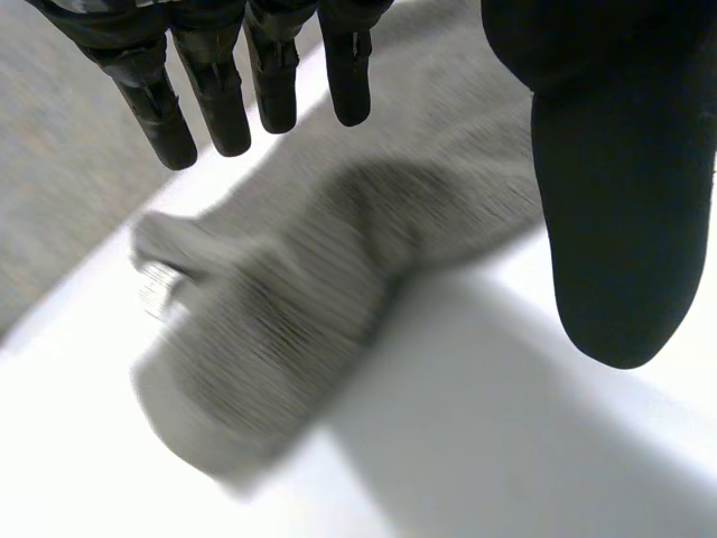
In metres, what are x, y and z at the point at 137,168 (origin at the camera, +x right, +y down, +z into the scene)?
(-0.331, -0.155, 0.651)

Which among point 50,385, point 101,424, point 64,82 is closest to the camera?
point 101,424

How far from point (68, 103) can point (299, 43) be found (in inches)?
13.66

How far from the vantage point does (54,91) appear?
0.572 m

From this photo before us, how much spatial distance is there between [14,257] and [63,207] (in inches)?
3.74

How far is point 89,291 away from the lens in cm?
56.7

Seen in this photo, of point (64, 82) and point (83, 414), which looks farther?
point (64, 82)

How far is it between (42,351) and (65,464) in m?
0.216

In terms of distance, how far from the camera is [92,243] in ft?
2.150

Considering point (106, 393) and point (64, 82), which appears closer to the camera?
point (106, 393)

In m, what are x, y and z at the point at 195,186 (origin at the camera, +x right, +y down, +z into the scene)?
(-0.233, -0.122, 0.622)

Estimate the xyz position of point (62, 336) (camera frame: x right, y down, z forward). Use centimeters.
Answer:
(-34.5, 7.4, 50.6)

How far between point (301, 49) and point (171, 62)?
203mm

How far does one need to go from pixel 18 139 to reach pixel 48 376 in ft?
1.083

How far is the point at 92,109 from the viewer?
599 mm

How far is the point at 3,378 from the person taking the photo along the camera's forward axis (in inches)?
20.11

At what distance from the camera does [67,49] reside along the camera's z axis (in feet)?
1.855

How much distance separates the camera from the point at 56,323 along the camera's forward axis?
54.5 centimetres

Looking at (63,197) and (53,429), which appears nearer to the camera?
(53,429)

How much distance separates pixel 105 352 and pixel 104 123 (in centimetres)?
35.6

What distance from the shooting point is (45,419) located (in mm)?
400

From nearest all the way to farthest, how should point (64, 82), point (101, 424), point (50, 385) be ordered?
1. point (101, 424)
2. point (50, 385)
3. point (64, 82)

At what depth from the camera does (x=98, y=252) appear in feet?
2.109
